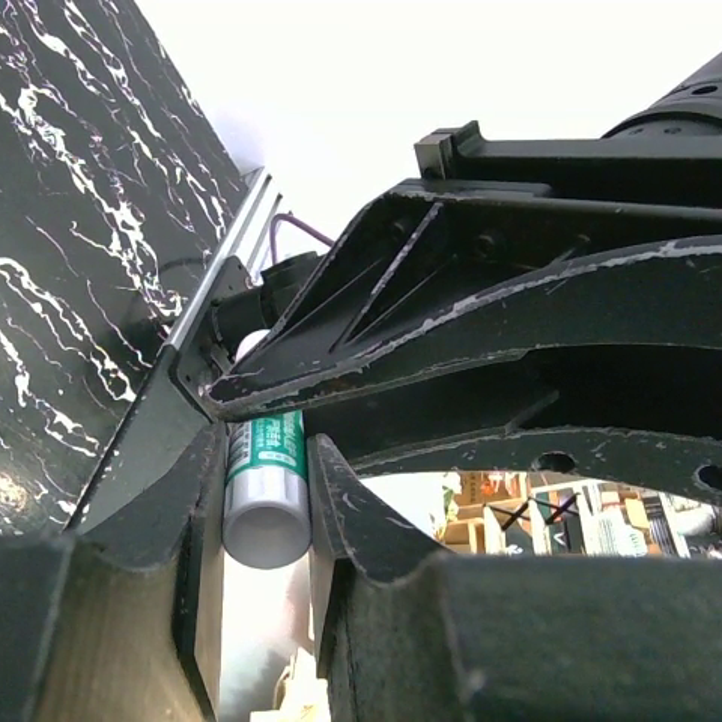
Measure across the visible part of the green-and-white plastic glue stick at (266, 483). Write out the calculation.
Actual span ≈ 3.5 cm
Edge pixels: (266, 417), (266, 567)
Apparent span = 567 − 417 = 150 px
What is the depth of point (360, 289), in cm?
16.3
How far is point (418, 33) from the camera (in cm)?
64.5
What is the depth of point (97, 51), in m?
0.532
